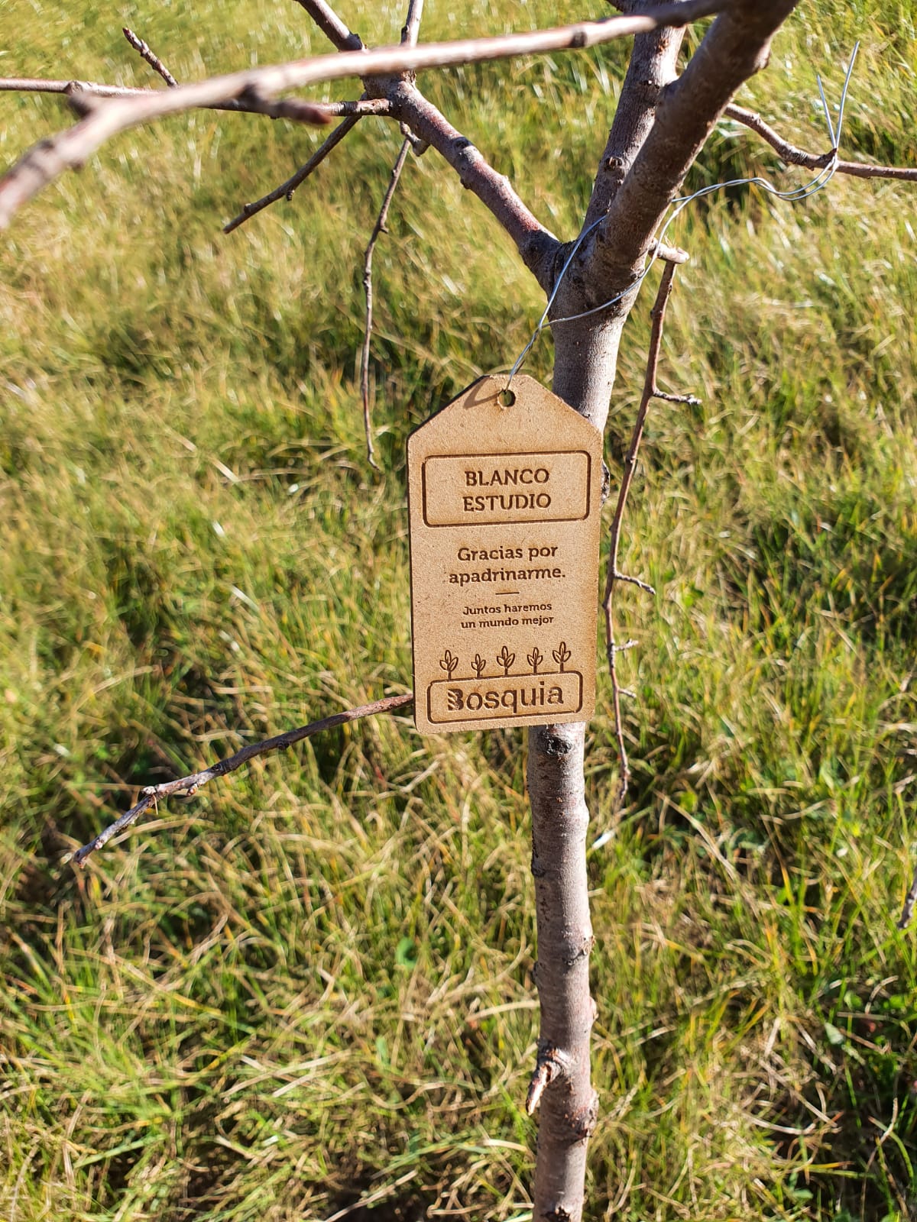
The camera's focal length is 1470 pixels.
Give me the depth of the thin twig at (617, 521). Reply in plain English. The distance between the lens and the thin twig at (617, 521) is 49.7 cm.
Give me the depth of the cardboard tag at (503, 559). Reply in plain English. The distance between the lens and the cardboard tag at (503, 559) is 44.0 cm.
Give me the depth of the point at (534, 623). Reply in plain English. The distance between the lens and the point at (534, 623) is 44.9 cm.
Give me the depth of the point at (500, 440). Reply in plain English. The distance between the lens and the point at (500, 440) is 42.8 cm.
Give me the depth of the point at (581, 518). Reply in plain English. The distance between the lens and the point at (581, 518) is 44.0 cm.
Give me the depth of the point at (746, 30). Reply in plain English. The distance between the lens and the point at (746, 30) is 33.3 cm.
